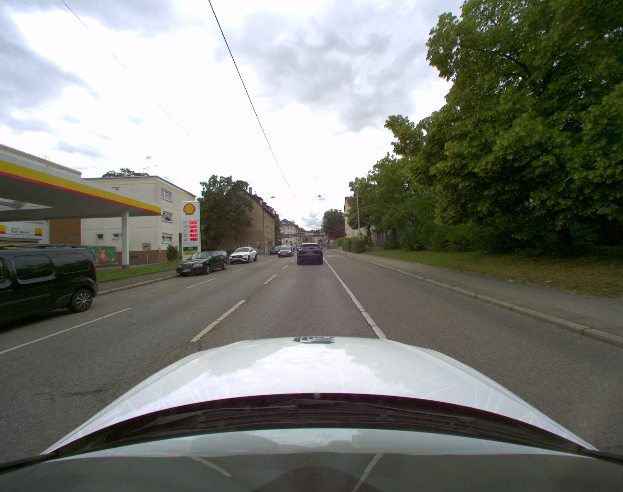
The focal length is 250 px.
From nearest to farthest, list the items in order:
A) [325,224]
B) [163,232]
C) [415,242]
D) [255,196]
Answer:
[415,242]
[163,232]
[255,196]
[325,224]

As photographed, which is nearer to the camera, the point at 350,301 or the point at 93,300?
the point at 350,301

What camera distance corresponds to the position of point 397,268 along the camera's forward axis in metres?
13.3

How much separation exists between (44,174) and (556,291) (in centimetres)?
1970

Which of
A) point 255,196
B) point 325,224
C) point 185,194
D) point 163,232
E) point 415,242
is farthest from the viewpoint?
point 325,224

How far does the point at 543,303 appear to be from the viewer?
5249mm

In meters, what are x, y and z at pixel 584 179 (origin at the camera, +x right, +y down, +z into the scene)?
(6.68, -1.61, 6.10)

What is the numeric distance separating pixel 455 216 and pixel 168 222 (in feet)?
103

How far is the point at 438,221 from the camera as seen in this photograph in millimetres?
12632

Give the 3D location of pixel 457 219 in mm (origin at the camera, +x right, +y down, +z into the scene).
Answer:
(7368, -1325, 12566)

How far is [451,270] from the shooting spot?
430 inches

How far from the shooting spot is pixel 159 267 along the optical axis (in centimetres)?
1821

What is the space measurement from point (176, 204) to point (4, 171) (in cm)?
2412

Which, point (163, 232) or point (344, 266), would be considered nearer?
point (344, 266)

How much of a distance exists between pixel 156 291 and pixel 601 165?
45.5 ft

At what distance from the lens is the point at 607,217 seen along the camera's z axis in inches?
244

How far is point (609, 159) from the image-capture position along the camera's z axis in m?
5.56

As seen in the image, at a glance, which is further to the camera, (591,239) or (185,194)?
(185,194)

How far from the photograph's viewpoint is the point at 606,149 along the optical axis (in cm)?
577

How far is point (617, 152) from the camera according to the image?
18.0 feet

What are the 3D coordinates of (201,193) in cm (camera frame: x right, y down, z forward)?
(-2095, -977, 4686)

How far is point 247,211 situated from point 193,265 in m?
39.6

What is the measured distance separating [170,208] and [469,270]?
33034mm
